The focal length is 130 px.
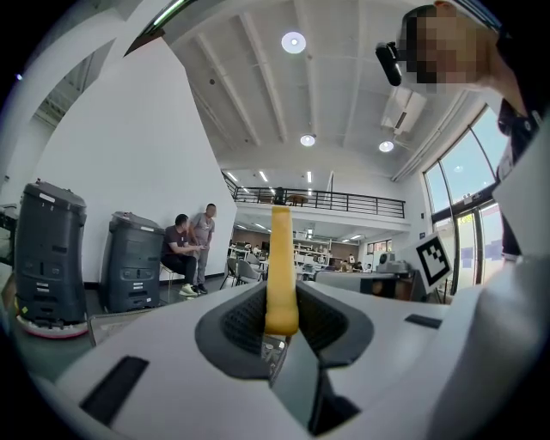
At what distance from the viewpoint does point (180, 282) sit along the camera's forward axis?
6.333 feet

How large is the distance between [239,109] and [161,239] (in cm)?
562.5

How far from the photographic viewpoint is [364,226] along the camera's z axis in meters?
4.30

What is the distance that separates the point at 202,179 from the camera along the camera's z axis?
92.29 inches

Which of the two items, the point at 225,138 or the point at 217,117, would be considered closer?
the point at 217,117

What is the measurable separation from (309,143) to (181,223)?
177.85 inches

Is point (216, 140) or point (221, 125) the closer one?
point (221, 125)

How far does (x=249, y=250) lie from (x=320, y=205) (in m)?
4.87

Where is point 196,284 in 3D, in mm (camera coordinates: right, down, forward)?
(-1441, 1181, 1970)

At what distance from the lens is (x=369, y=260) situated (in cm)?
606.6

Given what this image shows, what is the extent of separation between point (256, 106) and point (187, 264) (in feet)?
19.10

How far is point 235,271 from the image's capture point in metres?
2.35

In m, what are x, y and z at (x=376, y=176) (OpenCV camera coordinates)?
(4.448, -1.905, 4.738)

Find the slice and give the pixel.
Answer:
(279, 266)

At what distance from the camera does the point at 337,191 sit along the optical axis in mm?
5277

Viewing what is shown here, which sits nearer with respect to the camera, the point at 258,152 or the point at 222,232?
the point at 222,232

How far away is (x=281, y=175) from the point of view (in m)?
7.10

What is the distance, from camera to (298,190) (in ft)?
17.68
